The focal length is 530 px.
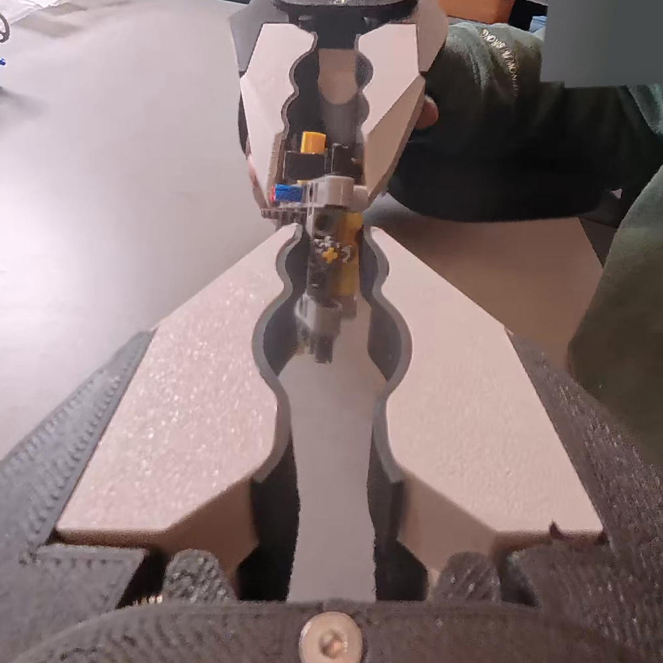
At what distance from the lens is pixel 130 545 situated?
0.066 m

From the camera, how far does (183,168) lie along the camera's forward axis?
34.8cm

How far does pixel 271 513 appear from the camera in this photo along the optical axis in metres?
0.076

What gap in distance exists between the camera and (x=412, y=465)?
74 mm

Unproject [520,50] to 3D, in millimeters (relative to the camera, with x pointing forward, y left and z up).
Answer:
(316, -117, 175)

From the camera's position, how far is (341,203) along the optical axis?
0.448 ft

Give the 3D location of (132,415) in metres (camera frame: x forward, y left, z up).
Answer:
(0.081, 0.029, -0.012)

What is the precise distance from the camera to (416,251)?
325 mm

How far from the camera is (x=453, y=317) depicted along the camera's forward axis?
99 mm

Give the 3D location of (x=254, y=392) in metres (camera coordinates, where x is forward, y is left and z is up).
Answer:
(0.084, 0.012, -0.009)

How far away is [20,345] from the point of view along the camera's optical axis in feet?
0.759

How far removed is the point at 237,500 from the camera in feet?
0.230

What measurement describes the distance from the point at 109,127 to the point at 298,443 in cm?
28.0
